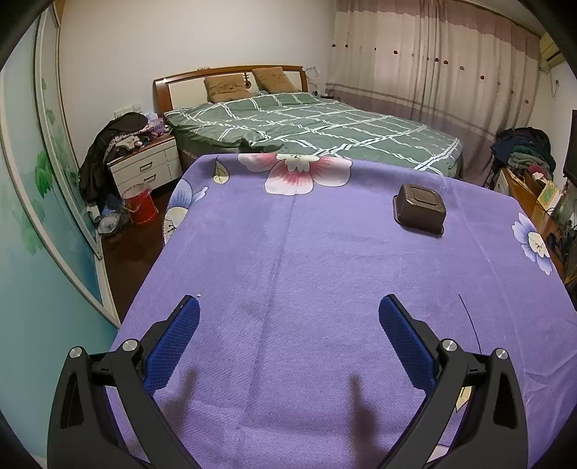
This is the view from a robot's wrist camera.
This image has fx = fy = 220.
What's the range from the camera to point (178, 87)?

Approx. 1.49 metres.

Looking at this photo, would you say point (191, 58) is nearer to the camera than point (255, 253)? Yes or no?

No.

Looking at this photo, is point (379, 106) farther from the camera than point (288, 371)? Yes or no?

Yes.

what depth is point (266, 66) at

Approx. 1.98 metres.

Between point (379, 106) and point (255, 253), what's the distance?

Approx. 3.14 metres.

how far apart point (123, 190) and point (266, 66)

Approx. 2.01 metres.

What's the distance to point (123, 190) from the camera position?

Approx. 1.33 metres.

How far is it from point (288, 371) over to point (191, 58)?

Approx. 2.39 metres.

